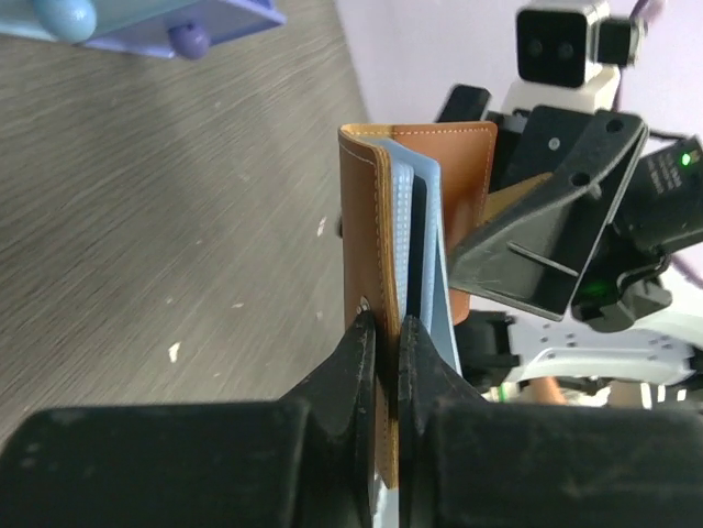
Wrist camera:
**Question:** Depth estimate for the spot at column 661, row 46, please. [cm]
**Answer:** 58

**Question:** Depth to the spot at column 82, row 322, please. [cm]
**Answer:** 21

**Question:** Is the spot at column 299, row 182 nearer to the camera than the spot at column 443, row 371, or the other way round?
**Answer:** spot at column 443, row 371

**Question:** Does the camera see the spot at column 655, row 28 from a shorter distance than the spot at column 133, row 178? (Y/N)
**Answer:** N

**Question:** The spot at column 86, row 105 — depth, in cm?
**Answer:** 23

